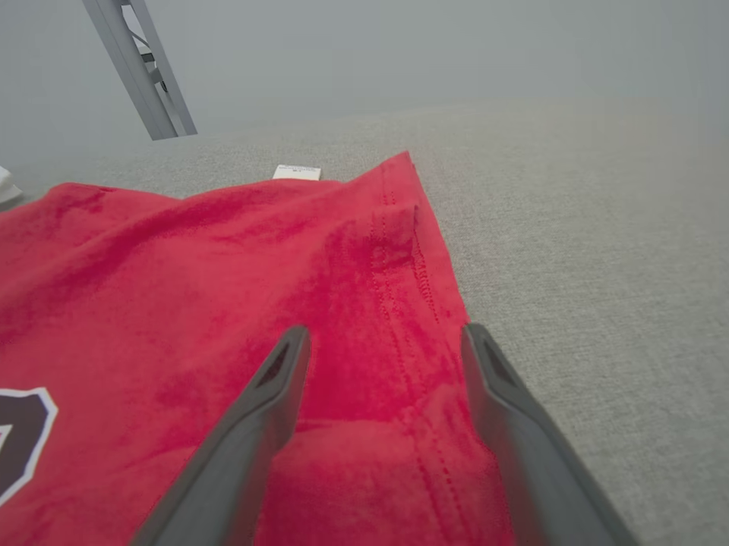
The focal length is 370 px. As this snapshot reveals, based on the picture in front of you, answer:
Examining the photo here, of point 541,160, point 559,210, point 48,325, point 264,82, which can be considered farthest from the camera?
point 264,82

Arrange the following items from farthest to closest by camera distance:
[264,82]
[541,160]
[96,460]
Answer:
[264,82]
[541,160]
[96,460]

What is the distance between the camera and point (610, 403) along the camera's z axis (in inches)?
4.32

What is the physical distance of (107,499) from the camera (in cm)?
9.6

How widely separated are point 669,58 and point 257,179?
2.132ft

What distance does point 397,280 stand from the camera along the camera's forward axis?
151 millimetres

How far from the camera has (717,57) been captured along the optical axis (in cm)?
53.4

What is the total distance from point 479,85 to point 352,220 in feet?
1.678

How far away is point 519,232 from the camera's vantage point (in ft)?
0.574

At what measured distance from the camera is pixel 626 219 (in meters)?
0.179

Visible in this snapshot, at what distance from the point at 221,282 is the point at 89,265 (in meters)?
0.056

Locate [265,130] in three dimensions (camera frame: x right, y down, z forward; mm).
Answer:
(-82, -118, 324)

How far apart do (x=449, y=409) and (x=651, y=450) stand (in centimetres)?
5.9

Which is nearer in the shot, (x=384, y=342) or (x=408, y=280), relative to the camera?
(x=384, y=342)

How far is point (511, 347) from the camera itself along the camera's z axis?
12.7cm

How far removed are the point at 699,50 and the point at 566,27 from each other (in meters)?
0.211

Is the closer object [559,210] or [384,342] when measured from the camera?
[384,342]

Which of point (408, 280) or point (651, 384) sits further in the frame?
point (408, 280)

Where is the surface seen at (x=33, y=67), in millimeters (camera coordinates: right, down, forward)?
(-460, -287, 539)

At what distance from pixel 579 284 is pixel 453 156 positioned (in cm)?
12.7

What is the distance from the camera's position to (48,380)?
13.0 cm

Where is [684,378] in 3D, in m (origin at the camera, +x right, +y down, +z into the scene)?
(0.105, 0.034, 0.114)

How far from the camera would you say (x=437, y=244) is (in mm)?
165
